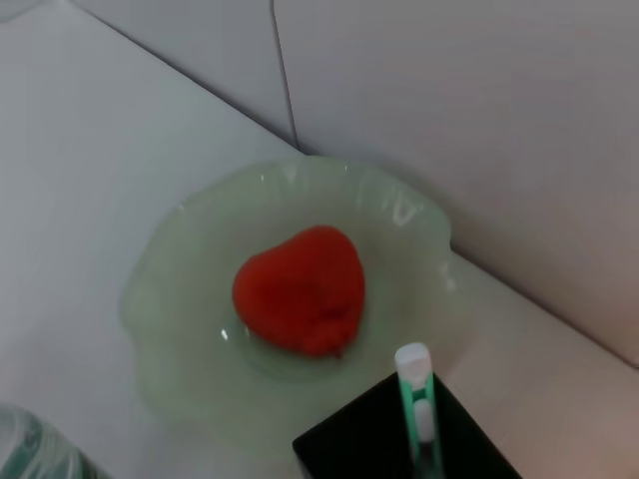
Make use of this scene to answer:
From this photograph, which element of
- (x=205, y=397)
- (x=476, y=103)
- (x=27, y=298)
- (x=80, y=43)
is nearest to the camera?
(x=476, y=103)

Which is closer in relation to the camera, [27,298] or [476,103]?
[476,103]

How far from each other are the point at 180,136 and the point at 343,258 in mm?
249

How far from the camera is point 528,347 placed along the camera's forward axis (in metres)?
0.395

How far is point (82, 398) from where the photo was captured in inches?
15.98

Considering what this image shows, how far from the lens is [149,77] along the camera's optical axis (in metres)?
0.616

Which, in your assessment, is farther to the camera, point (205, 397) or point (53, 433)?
point (205, 397)

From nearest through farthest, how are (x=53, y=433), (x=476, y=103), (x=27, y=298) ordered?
(x=53, y=433) → (x=476, y=103) → (x=27, y=298)

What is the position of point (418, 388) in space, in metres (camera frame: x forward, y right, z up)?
(0.272, 0.041, -0.066)

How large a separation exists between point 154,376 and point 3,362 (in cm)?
12.6

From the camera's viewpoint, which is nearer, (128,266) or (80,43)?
(128,266)

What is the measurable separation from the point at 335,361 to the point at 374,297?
53 mm

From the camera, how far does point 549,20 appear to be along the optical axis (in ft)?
0.914

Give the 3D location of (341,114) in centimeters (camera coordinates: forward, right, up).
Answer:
(45.6, 1.2, 9.5)

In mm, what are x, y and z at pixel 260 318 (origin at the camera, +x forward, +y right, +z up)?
(386, -42, -50)

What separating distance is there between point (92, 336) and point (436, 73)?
0.971 ft

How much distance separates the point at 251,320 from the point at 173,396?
72 millimetres

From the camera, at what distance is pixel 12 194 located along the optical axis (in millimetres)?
532

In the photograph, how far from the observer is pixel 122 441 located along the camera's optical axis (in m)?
0.385

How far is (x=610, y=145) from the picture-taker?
29.6 centimetres

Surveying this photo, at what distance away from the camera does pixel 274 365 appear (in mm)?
402

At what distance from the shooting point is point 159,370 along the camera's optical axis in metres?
0.377

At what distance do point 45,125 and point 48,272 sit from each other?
0.601 feet
